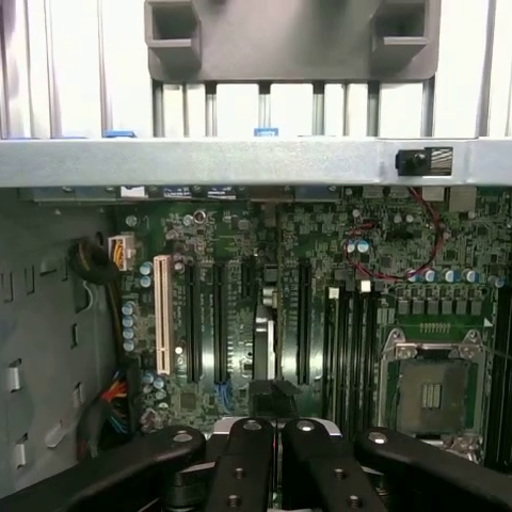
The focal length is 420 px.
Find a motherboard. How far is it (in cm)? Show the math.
Position in the image: (354, 296)
Edge pixels: (122, 310), (501, 319)
Apparent size = √((501 − 122)² + (319 − 310)²) = 379 px
True size ≈ 27.5 cm
Depth = focal length × true size / apparent size = 420 × 27.5 / 379 = 30.5 cm
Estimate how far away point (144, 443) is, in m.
0.095
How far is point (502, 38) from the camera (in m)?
0.295
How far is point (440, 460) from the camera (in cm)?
8.9
